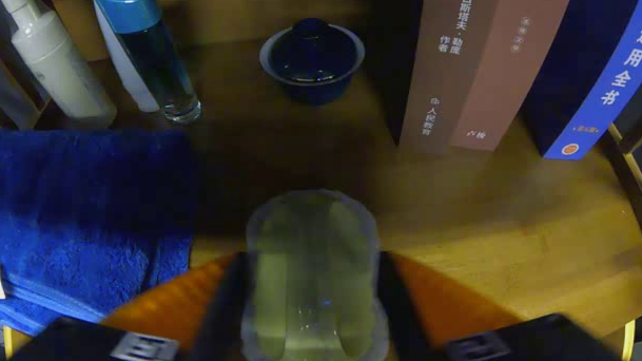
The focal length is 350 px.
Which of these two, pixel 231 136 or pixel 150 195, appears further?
pixel 231 136

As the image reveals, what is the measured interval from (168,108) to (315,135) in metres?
0.120

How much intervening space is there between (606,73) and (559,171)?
102 millimetres

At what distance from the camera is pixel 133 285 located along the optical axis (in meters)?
0.145

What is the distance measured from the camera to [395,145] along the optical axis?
0.797 ft

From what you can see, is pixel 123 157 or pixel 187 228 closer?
pixel 123 157

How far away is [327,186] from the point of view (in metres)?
0.230

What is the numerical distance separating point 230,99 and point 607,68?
0.282 metres

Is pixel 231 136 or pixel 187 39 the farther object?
pixel 187 39

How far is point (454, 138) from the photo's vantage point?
0.751ft

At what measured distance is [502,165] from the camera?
22.7 cm

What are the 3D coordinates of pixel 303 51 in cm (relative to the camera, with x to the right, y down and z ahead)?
(-1.3, -10.4, 22.9)

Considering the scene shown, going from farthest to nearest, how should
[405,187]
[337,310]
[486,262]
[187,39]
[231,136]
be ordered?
[187,39] > [231,136] > [405,187] > [486,262] > [337,310]

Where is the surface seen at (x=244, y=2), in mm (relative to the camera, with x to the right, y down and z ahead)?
(-72, -186, 273)

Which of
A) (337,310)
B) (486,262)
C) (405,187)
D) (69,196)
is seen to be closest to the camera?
(337,310)

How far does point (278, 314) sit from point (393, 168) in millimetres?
140

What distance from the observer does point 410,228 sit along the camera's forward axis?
210 millimetres

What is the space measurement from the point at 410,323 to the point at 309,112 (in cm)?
20.6

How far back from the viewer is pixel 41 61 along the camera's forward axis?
0.600 ft

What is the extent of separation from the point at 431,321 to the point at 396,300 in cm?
2.6

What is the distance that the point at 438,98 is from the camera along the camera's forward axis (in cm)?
18.8

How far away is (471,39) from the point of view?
14.5cm

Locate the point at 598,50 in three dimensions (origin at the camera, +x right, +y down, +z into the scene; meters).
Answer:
(0.162, -0.076, 0.137)
